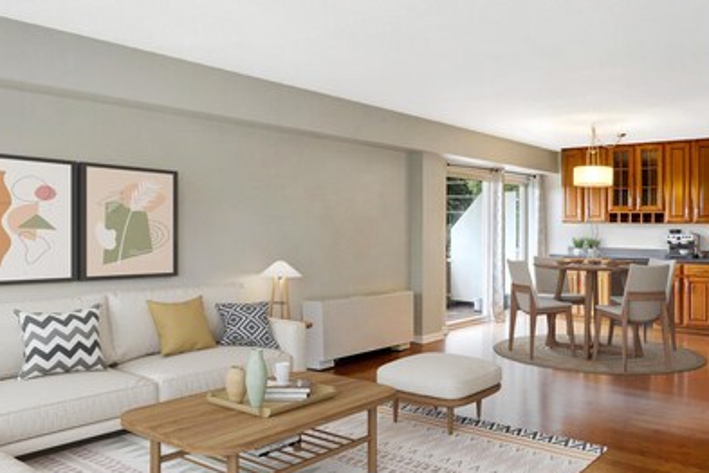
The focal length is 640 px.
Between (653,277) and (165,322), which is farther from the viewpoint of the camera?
(653,277)

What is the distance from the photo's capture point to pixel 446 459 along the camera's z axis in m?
3.53

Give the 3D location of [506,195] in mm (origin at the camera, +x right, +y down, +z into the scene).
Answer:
(2166, -580, 8891)

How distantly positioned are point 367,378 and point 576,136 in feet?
13.6

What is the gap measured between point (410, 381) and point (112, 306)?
205 cm

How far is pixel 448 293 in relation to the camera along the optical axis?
8879 millimetres

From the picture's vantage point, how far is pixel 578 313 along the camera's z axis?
887 centimetres

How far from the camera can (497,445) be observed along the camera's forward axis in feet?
12.3

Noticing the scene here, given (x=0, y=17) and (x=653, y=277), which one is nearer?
(x=0, y=17)

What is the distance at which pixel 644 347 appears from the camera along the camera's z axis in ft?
21.8

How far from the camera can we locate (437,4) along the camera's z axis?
3264mm

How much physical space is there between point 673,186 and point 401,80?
492 centimetres

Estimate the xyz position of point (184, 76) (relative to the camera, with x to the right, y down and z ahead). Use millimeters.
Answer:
(-1183, -1128, 4572)

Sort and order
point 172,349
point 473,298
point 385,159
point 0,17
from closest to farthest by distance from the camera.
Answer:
point 0,17 → point 172,349 → point 385,159 → point 473,298

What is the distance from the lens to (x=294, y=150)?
5.86 metres

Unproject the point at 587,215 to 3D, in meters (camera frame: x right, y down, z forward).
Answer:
(3.34, -0.30, 8.84)

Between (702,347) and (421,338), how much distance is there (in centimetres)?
305

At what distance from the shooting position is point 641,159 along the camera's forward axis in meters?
8.32

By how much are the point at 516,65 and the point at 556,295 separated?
312 centimetres

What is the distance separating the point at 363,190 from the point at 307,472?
362 cm

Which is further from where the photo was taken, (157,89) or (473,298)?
(473,298)

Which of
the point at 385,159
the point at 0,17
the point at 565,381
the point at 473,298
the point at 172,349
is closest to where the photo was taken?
the point at 0,17

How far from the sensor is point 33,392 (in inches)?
141
